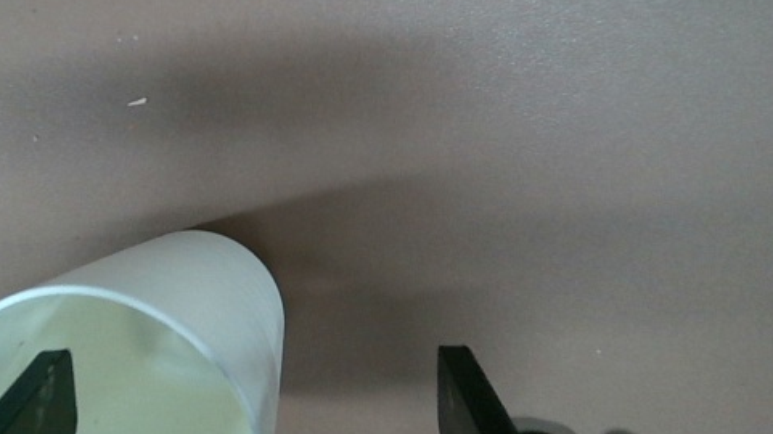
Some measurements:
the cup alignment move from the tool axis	3.4 centimetres left, 3.0 centimetres down.
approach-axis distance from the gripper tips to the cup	2.5 centimetres.
